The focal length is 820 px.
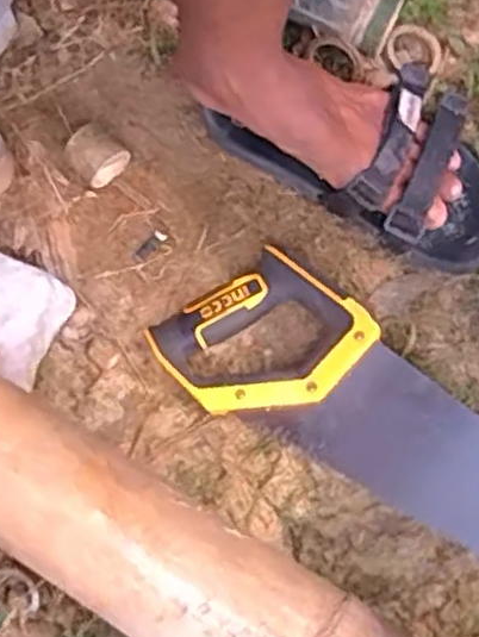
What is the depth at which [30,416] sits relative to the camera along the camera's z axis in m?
0.525

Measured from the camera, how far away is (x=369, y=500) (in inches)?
24.23

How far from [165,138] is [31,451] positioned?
0.334 meters

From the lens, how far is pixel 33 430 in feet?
1.696

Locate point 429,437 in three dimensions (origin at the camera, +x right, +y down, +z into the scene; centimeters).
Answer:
(14.2, 8.9, 60.2)

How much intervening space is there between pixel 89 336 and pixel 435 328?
0.281 metres

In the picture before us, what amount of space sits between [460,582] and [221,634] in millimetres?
208

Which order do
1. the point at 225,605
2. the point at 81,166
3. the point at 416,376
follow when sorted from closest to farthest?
1. the point at 225,605
2. the point at 416,376
3. the point at 81,166

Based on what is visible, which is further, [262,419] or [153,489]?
[262,419]

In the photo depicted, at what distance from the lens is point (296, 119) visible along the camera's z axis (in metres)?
0.607

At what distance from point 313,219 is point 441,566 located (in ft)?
0.984

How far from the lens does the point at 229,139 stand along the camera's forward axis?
27.56 inches

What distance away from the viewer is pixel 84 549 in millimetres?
486

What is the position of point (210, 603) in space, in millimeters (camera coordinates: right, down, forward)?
(-16, 161, 472)

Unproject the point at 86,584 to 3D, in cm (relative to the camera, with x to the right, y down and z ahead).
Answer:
(-8.8, 15.4, 48.7)

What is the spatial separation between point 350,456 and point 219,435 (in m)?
0.107

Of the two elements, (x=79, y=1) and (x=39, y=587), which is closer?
(x=39, y=587)

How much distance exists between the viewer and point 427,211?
0.646m

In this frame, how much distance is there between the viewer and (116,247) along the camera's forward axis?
709mm

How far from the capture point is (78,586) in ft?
1.613

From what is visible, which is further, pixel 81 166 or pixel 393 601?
pixel 81 166

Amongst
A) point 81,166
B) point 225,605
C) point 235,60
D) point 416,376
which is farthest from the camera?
point 81,166

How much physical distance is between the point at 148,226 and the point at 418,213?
0.232m
